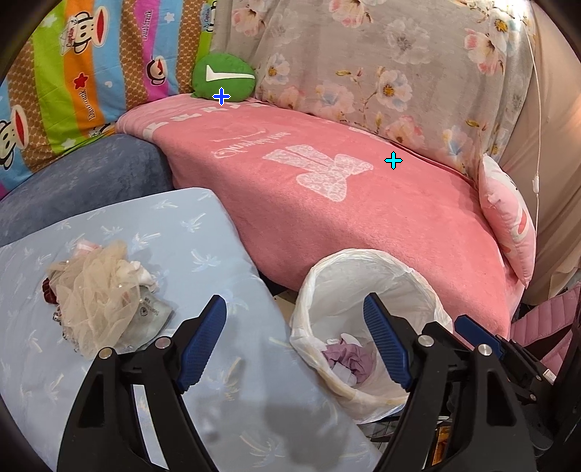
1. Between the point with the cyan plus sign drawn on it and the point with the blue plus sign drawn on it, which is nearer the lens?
point with the cyan plus sign drawn on it
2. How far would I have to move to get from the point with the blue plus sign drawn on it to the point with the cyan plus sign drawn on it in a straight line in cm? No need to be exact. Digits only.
88
